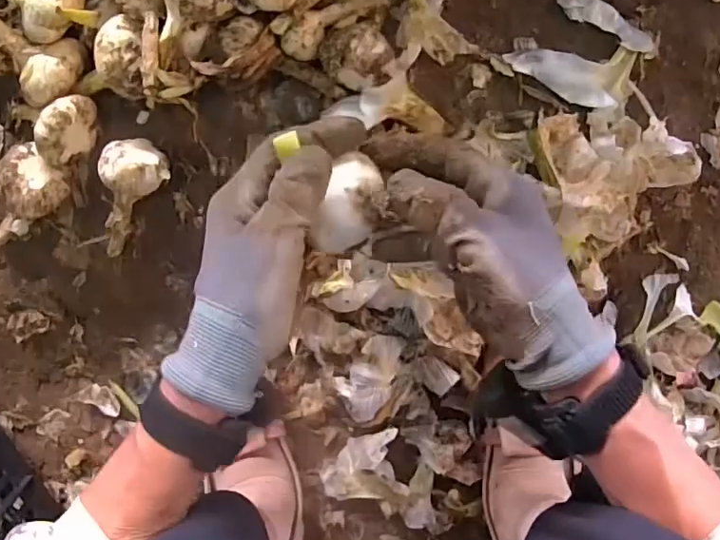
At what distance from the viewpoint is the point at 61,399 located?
0.53 metres

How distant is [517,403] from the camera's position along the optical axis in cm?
32.3

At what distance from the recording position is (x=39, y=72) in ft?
1.25

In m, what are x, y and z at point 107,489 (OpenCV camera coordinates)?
(-0.136, 0.112, 0.274)

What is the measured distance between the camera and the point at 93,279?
0.48 metres

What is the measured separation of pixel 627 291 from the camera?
0.48 meters

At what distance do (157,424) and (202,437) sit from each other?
0.02 m

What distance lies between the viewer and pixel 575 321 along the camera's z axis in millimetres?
271

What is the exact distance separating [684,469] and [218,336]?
0.848ft

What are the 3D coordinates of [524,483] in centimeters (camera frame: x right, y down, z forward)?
(12.9, 16.3, 41.9)

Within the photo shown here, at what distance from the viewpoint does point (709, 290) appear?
47.1 centimetres

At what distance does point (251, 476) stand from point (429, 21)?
0.39 m

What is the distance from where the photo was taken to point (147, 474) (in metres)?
0.27

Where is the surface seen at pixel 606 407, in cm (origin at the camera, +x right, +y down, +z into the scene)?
(12.7, 6.7, 27.5)

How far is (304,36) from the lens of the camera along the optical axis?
38.5 centimetres

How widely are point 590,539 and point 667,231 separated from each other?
29.7cm
